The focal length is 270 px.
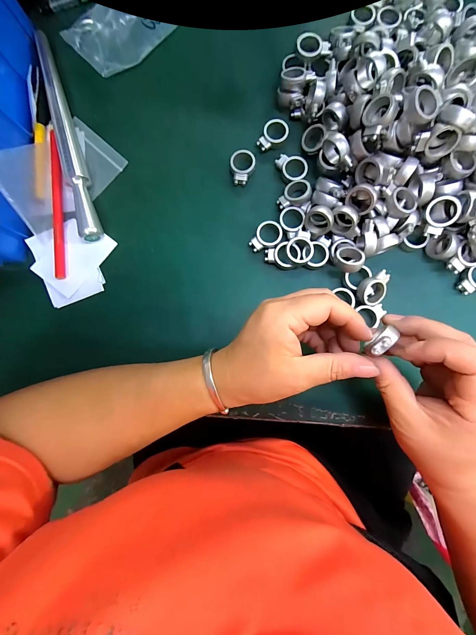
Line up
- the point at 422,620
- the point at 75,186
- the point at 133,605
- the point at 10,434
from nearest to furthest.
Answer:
the point at 133,605 < the point at 422,620 < the point at 10,434 < the point at 75,186

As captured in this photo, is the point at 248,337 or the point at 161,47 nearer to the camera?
the point at 248,337

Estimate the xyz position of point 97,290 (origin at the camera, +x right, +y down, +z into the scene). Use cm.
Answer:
(-14.3, -2.8, 27.5)

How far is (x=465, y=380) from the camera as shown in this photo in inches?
6.32

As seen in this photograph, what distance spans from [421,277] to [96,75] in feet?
1.305

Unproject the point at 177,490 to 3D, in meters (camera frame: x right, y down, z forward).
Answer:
(-0.045, 0.128, 0.198)

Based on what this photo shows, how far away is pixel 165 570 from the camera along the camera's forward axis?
13.5cm

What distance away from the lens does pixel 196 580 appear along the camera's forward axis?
0.462ft

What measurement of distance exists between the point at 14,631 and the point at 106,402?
0.368 feet

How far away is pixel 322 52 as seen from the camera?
10.61 inches

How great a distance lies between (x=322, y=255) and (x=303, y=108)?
0.502 feet

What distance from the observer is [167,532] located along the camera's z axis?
0.499 feet

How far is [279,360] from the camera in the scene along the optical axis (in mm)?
181

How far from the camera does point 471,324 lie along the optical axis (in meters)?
0.262

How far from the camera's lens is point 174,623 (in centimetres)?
12.4

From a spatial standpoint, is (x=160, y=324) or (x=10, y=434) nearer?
(x=10, y=434)

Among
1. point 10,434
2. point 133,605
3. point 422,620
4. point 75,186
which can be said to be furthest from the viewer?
point 75,186

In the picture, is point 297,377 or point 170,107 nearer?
point 297,377

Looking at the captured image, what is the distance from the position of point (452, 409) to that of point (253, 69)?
0.366 meters

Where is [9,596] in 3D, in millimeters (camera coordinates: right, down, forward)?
(-98, 120, 116)

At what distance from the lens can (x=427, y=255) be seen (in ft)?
0.875

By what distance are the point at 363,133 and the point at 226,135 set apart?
5.29 inches

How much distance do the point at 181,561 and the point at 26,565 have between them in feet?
0.244
